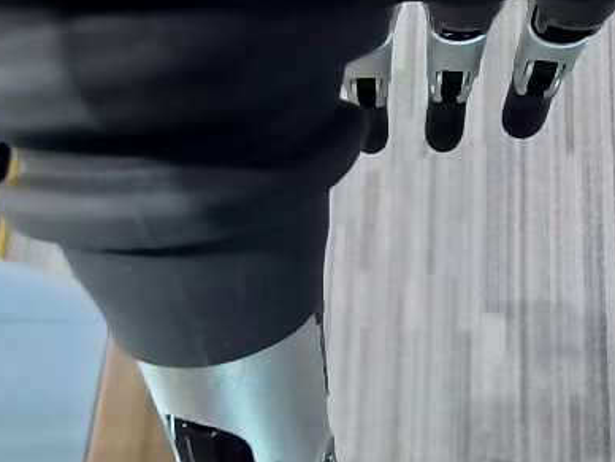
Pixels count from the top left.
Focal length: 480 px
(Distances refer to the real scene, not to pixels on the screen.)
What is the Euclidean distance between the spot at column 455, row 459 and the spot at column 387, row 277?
11.9in
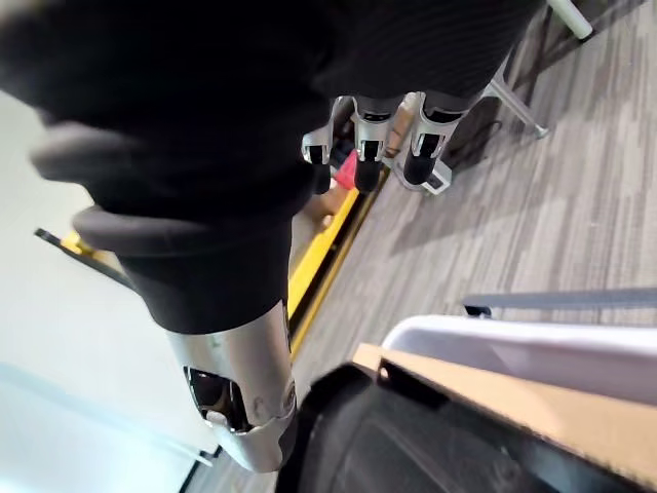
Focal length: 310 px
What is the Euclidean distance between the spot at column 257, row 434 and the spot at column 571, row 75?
65.2in
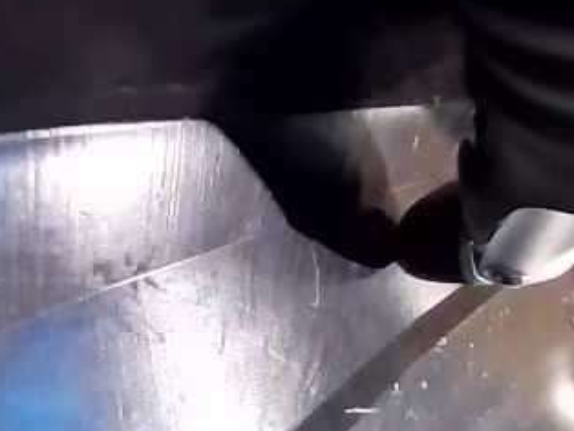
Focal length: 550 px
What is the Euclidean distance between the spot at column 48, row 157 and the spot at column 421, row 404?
3.5in
